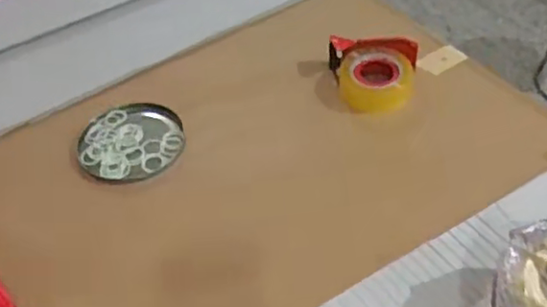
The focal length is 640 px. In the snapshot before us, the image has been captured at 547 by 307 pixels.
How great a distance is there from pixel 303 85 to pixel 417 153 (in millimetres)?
278

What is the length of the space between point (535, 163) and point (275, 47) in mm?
527

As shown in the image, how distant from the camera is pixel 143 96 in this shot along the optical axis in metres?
1.117

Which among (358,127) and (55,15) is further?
(55,15)

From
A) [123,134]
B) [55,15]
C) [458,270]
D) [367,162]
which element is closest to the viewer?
[458,270]

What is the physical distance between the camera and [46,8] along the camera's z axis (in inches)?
50.29

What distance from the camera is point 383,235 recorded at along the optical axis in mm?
844

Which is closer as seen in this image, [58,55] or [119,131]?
[119,131]

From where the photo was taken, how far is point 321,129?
968mm

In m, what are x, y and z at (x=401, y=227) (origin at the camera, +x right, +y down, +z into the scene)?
(0.169, 0.098, 0.846)

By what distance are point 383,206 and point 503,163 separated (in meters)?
0.179

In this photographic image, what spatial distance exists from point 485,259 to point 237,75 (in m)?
0.546

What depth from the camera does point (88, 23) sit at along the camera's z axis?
1331 millimetres

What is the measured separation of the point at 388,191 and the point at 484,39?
1.847 metres

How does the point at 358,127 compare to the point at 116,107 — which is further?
the point at 116,107

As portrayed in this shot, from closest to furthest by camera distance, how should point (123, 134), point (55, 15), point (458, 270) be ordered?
point (458, 270) → point (123, 134) → point (55, 15)

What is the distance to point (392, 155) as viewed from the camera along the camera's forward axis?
894 millimetres

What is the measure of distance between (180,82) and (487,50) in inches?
64.81

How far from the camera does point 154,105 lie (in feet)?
3.550

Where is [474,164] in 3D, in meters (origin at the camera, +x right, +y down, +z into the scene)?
(0.268, 0.015, 0.856)

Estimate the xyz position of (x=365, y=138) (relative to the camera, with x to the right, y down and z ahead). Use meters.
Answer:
(0.133, -0.022, 0.930)

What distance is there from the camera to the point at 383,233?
84.5 centimetres

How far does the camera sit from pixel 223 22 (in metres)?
1.423
